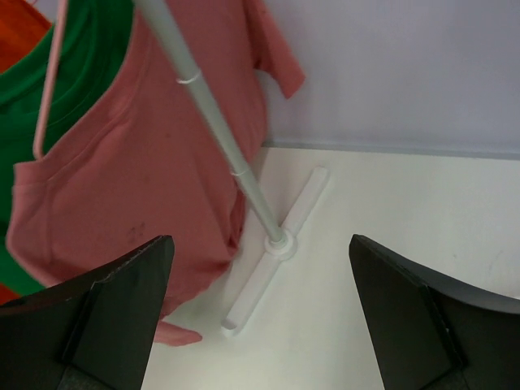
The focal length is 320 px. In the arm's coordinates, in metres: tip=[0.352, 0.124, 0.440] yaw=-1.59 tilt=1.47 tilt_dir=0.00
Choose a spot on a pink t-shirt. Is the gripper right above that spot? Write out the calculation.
Pink t-shirt: pixel (138, 172)
Spot straight below the gripper: (325, 360)
Gap right in the image: about -0.158 m
Gap up in the image: about 0.147 m
Image right, in the arm's axes = (cos(yaw), sin(yaw)) = (cos(-1.59), sin(-1.59)) = (-0.019, -1.000)
Image up, in the arm's axes = (-sin(yaw), cos(yaw)) = (1.000, -0.019)
Move = gap right * image right + gap up * image up = -0.158 * (-0.019, -1.000) + 0.147 * (1.000, -0.019) = (0.150, 0.155) m
Goal = tip + move = (0.352, 0.124) + (0.150, 0.155) = (0.502, 0.279) m
Distance to move = sqrt(0.150^2 + 0.155^2) = 0.216 m
Lined up (within 0.02 m)? 0.216 >= 0.02, so no
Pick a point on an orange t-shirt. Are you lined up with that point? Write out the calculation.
Orange t-shirt: pixel (24, 26)
Spot straight below the gripper: (325, 360)
Gap right in the image: about -0.263 m
Gap up in the image: about 0.285 m
Image right, in the arm's axes = (cos(yaw), sin(yaw)) = (cos(-1.59), sin(-1.59)) = (-0.019, -1.000)
Image up, in the arm's axes = (-sin(yaw), cos(yaw)) = (1.000, -0.019)
Move = gap right * image right + gap up * image up = -0.263 * (-0.019, -1.000) + 0.285 * (1.000, -0.019) = (0.290, 0.258) m
Goal = tip + move = (0.352, 0.124) + (0.290, 0.258) = (0.642, 0.382) m
Distance to move = sqrt(0.290^2 + 0.258^2) = 0.388 m
Lined up (within 0.02 m)? 0.388 >= 0.02, so no
